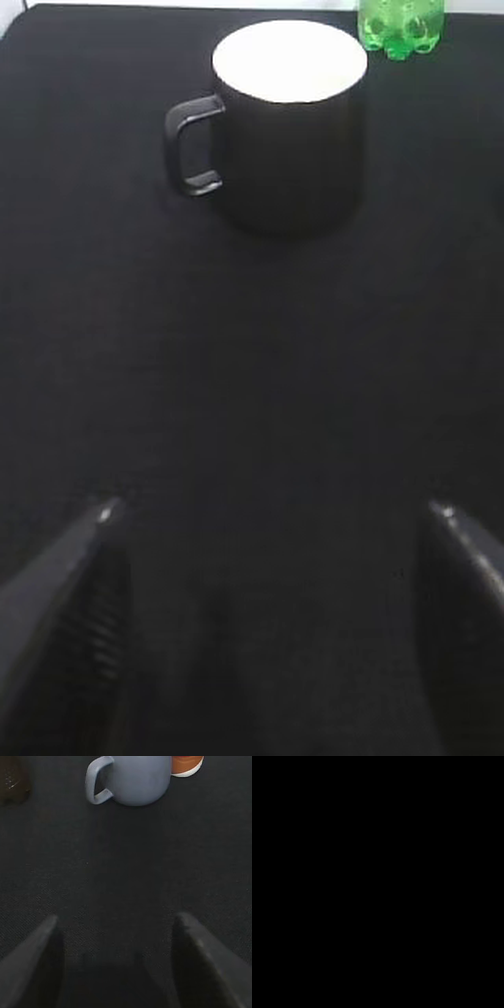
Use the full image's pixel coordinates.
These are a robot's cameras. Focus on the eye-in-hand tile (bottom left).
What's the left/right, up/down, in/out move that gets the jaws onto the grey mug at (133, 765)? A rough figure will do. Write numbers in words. Two centimetres to the right / three centimetres up / twenty-six centimetres forward.
